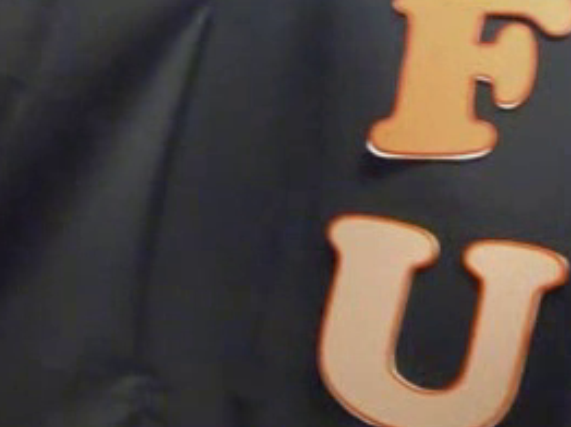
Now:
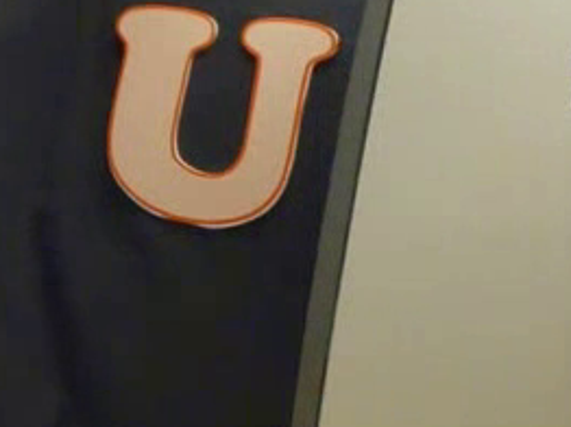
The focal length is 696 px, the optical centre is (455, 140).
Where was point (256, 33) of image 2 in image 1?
[479, 255]
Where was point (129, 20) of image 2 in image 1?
[342, 228]
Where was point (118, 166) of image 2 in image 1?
[330, 375]
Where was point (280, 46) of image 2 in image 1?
[505, 270]
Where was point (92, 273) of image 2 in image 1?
out of view
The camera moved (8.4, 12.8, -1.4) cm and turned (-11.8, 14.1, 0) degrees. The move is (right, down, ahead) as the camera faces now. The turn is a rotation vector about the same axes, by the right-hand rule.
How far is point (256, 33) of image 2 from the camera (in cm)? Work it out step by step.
Match in image 1: (479, 255)
Lens distortion: too large to triangulate
Estimated depth ≈ 88.9 cm
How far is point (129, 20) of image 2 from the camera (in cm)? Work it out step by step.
Match in image 1: (342, 228)
Lens distortion: too large to triangulate
Estimated depth ≈ 90.0 cm
